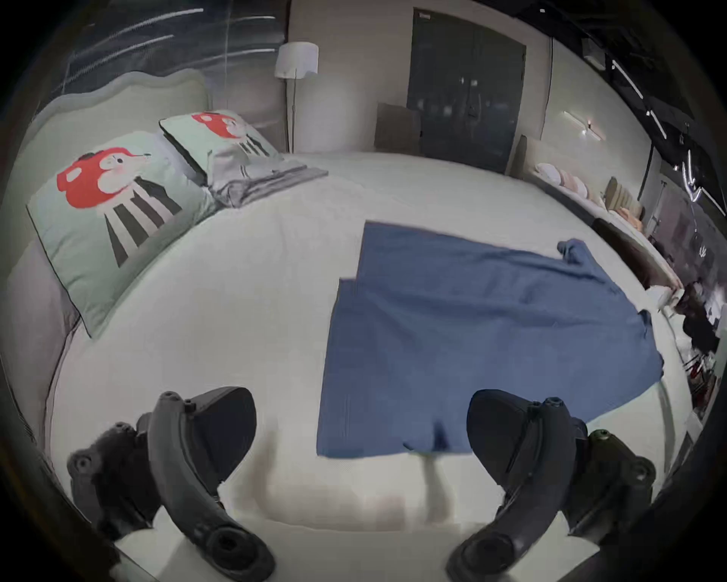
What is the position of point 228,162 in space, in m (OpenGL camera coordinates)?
(-0.393, 0.372, -0.470)

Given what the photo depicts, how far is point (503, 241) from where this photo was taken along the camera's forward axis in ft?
1.176

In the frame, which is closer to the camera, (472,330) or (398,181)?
(472,330)

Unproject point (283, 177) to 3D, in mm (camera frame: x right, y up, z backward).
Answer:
(-229, 320, -530)

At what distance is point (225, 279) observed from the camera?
250 millimetres

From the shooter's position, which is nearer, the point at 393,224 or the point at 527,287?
the point at 527,287

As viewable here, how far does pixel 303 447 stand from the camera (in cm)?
12.7

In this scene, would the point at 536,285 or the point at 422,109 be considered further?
the point at 422,109

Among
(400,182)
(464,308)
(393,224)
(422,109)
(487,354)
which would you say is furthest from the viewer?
(422,109)

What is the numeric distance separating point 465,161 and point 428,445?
2.986 meters

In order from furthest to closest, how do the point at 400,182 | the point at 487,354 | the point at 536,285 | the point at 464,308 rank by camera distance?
1. the point at 400,182
2. the point at 536,285
3. the point at 464,308
4. the point at 487,354

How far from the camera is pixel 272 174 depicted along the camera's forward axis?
0.560 meters

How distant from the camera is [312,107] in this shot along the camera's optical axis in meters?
1.757

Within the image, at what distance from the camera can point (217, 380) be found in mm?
156

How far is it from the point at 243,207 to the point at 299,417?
1.501ft

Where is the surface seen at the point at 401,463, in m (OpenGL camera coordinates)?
(0.027, -0.124, -0.121)

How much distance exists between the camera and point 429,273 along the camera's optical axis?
0.892 ft

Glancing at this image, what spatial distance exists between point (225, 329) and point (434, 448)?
0.225 meters

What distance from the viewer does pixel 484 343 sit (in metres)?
0.197

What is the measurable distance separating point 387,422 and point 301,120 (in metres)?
2.730

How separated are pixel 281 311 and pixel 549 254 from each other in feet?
1.689

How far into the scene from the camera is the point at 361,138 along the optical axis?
79.94 inches

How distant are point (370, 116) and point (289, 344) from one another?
101.67 inches
